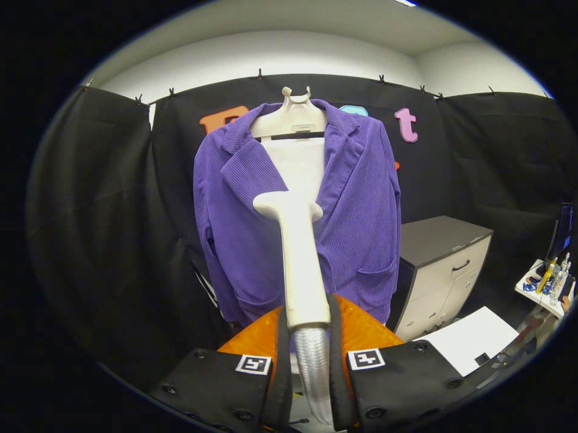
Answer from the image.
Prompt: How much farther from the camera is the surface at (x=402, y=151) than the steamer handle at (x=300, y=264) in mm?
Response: 964mm.

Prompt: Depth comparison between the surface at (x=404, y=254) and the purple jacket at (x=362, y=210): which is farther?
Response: The surface at (x=404, y=254).

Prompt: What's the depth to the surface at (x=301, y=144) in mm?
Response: 372mm.

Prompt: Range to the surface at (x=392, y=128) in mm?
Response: 1056mm.

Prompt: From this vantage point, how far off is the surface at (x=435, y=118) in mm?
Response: 1065mm.

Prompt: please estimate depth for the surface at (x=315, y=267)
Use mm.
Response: 131mm.

